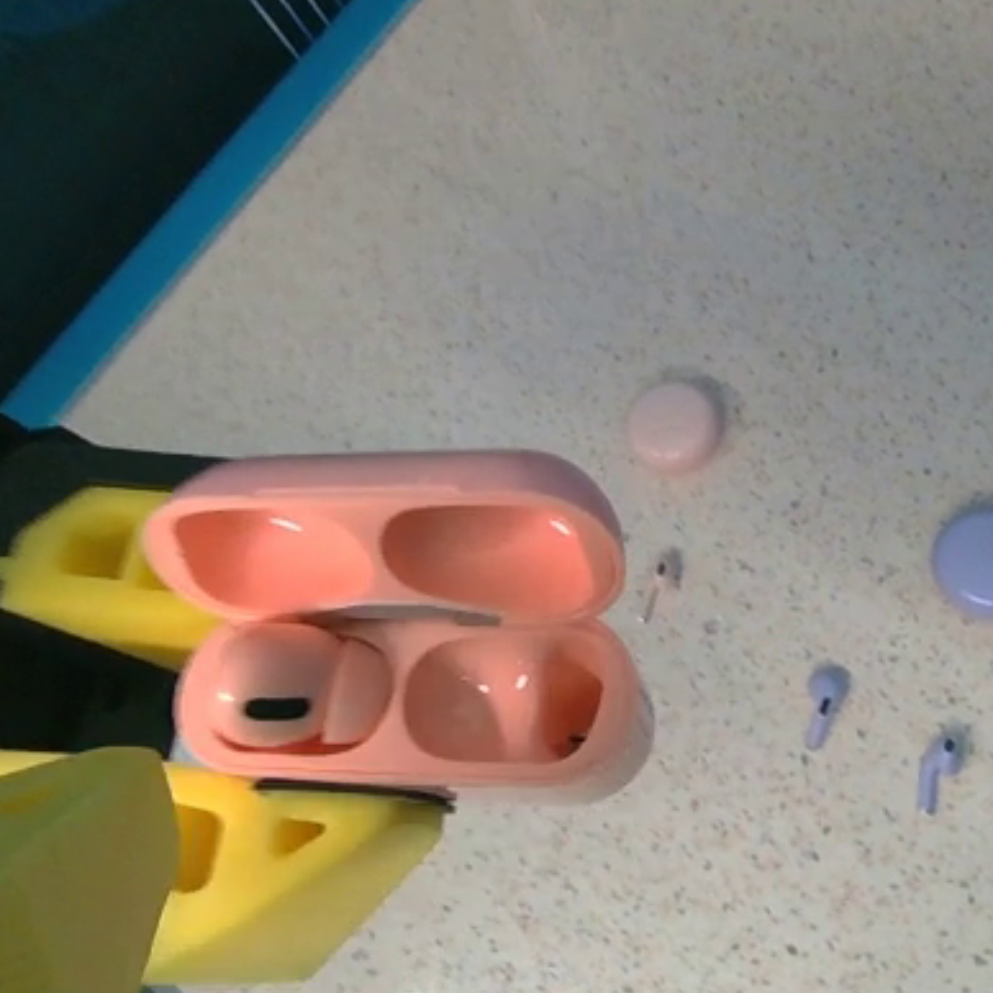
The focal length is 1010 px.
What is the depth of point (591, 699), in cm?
12.4
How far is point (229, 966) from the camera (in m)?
0.126
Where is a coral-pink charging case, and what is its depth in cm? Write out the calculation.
Position in the image: (411, 599)
Edge pixels: (397, 455), (397, 783)
Span in the image = 783 - 455 = 328 px
Actual span: about 4.1 cm
Depth = focal length * actual span / span in the image = 1010 * 4.1 / 328 = 12.6 cm
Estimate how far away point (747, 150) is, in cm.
59.0
